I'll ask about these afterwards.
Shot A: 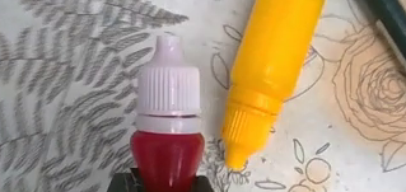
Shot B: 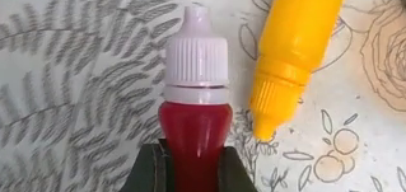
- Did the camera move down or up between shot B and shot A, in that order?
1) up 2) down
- 1) up
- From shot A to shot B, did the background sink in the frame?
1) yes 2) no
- 2) no
